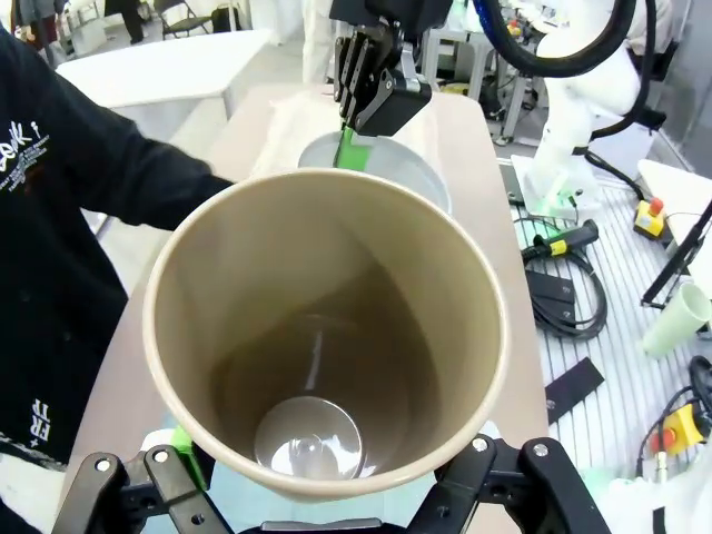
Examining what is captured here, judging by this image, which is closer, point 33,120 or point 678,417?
point 33,120

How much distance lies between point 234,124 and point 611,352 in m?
0.938

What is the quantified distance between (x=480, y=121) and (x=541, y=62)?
64.7 centimetres

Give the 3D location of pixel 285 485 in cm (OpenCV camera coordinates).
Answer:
(-1.2, 4.0, 6.9)

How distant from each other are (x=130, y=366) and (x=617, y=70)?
99.2 cm

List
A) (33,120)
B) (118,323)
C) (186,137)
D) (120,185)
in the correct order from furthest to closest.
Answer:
1. (186,137)
2. (118,323)
3. (120,185)
4. (33,120)

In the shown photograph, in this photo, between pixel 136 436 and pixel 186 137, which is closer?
pixel 136 436

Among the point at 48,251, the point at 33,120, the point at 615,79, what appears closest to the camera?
the point at 33,120

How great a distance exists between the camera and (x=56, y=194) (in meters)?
0.409

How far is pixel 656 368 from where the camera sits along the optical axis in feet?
2.053

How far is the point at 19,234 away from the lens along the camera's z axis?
34.9 cm

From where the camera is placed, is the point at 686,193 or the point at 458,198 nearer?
the point at 458,198

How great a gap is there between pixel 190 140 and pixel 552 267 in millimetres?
2360

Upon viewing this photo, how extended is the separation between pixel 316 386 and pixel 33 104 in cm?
46.4

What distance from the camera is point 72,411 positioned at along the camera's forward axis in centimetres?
45.1

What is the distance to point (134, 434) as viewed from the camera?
42.4 centimetres

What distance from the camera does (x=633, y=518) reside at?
361mm

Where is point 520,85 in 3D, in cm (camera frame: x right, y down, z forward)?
(103.6, -114.5, 209.3)

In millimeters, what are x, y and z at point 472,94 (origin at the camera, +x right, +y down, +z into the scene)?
(742, -1083, 2168)

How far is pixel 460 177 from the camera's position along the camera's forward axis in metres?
0.735

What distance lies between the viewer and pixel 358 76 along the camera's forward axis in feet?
0.875

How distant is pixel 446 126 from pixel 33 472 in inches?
70.95

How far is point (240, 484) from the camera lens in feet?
1.290
